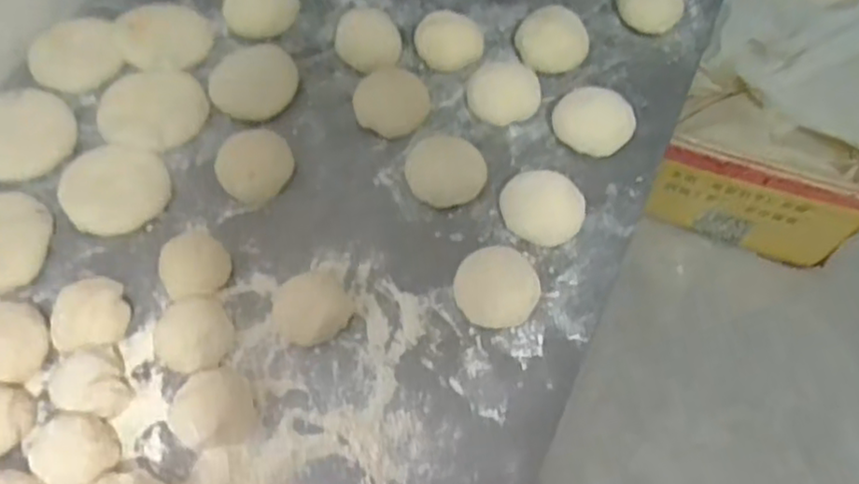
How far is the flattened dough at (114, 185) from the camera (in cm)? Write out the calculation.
Edge pixels: (57, 189), (171, 189)
True size ≈ 10.0 cm
Size in pixels = 171 - 57 = 114 px
Focal length ≈ 690 px
Depth = focal length · true size / size in pixels = 690 · 10.0 / 114 = 60.5 cm
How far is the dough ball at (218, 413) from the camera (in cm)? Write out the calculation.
Edge pixels: (167, 412), (257, 412)
True size ≈ 6.4 cm
Size in pixels = 257 - 167 = 90 px
Depth = focal length · true size / size in pixels = 690 · 6.4 / 90 = 49.1 cm
